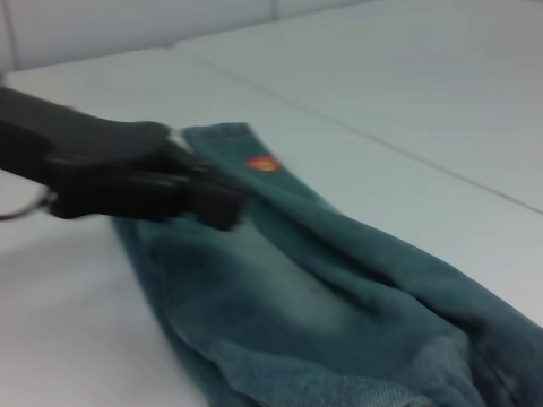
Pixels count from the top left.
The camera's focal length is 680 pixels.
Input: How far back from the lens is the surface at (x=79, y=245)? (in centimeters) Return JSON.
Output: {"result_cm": 49}
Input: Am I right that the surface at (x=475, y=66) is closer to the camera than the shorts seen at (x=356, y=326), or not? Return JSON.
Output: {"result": false}
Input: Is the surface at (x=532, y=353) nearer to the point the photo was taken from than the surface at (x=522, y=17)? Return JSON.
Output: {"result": true}
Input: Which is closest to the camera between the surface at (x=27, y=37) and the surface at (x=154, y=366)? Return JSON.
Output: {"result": "surface at (x=154, y=366)"}
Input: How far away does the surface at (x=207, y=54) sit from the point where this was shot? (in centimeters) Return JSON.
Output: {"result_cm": 90}
